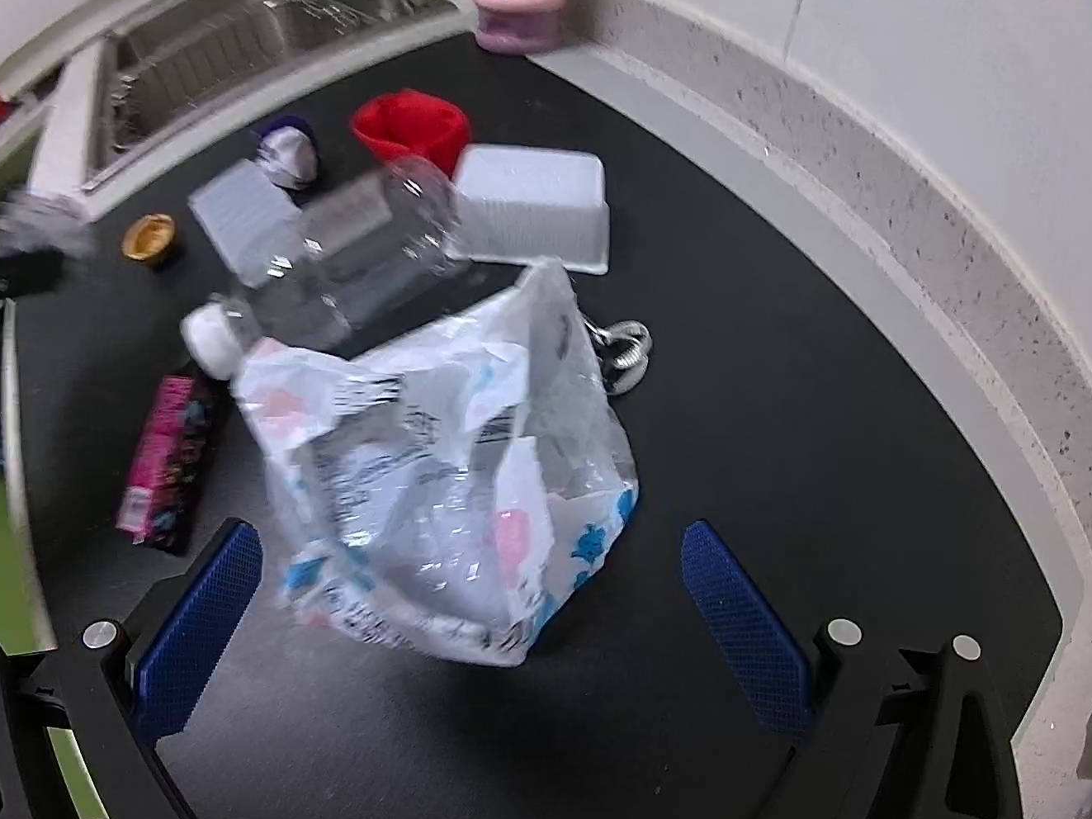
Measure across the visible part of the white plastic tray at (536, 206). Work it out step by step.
Real span ≈ 6.9 cm
Edge pixels: (455, 200), (609, 215)
Span in the image = sqrt((609 - 455)^2 + (215 - 200)^2) = 155 px
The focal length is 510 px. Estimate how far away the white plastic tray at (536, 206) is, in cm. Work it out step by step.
Distance from the camera = focal length * real span / span in the image = 510 * 6.9 / 155 = 22.7 cm
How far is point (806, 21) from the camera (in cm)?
19.5
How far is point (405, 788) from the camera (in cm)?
14.0
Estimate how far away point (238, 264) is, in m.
0.250
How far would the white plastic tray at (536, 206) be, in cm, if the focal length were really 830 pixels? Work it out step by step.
Distance from the camera = focal length * real span / span in the image = 830 * 6.9 / 155 = 36.9 cm
